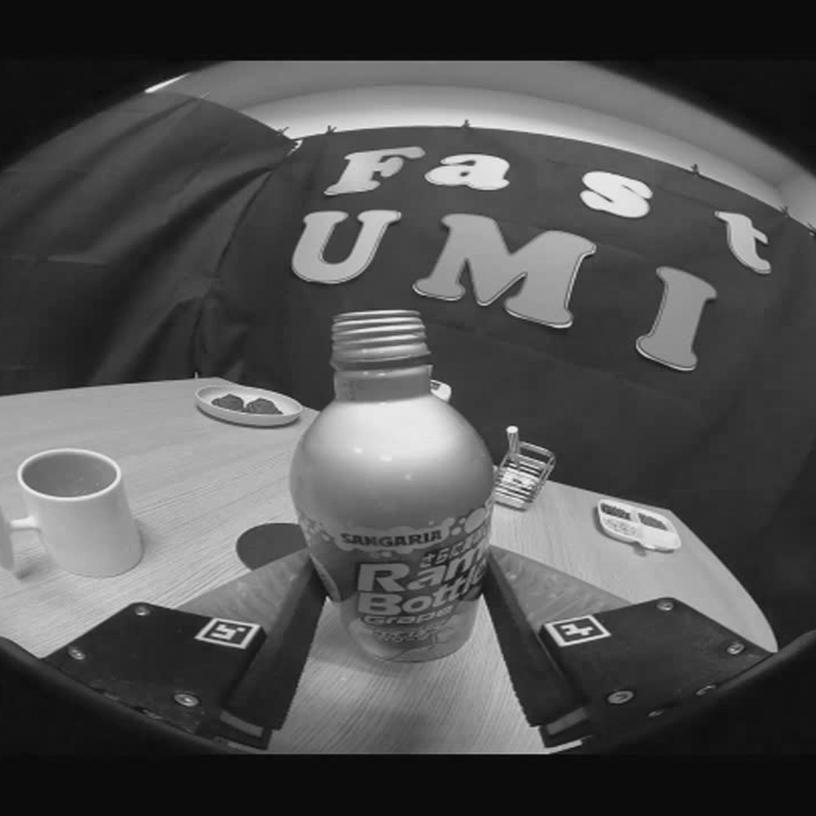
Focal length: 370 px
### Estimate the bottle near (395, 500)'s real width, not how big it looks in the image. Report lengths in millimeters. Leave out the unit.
58

